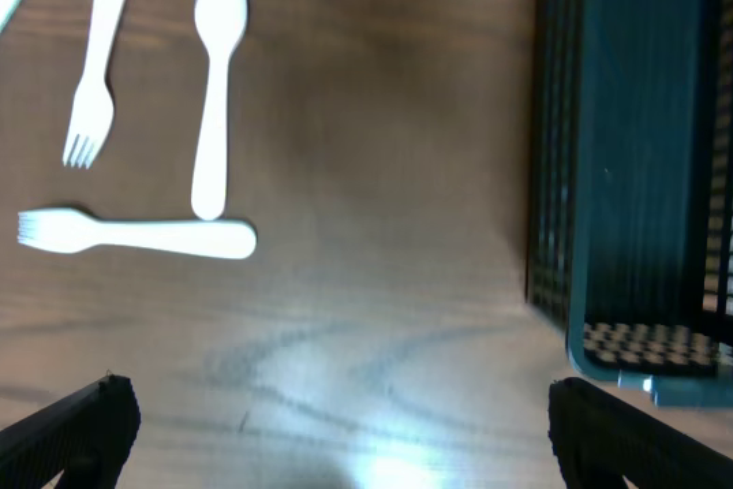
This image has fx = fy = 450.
Relative to the jaws and in their own frame, the white plastic fork at pixel (92, 104) is 16.0 cm to the left, 2.7 cm up and 22.9 cm forward.
The side of the gripper that the white handle at pixel (216, 238) is on is the left.
The gap between the jaw tips and the dark basket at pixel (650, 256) is about 28.6 cm.
The axial distance from the jaws to the white handle at pixel (216, 238) is 19.4 cm.
